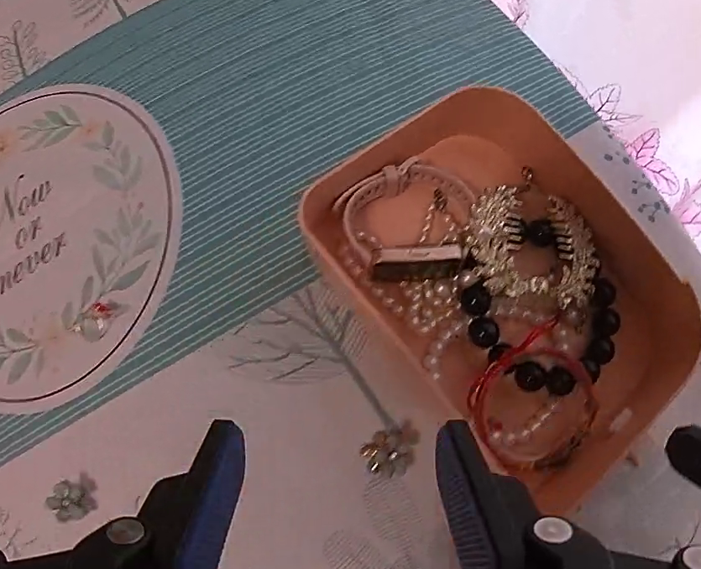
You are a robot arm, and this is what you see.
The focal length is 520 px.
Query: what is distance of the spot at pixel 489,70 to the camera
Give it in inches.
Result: From the viewpoint of this photo, the spot at pixel 489,70 is 11.7 in away.
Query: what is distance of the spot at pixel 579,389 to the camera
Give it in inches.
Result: From the viewpoint of this photo, the spot at pixel 579,389 is 9.0 in away.
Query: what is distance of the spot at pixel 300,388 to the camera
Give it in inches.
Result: From the viewpoint of this photo, the spot at pixel 300,388 is 9.6 in away.
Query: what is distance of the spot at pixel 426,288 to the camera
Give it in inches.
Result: From the viewpoint of this photo, the spot at pixel 426,288 is 9.9 in away.
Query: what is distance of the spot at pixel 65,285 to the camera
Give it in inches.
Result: From the viewpoint of this photo, the spot at pixel 65,285 is 10.0 in away.
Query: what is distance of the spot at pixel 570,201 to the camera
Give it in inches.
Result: From the viewpoint of this photo, the spot at pixel 570,201 is 9.9 in away.
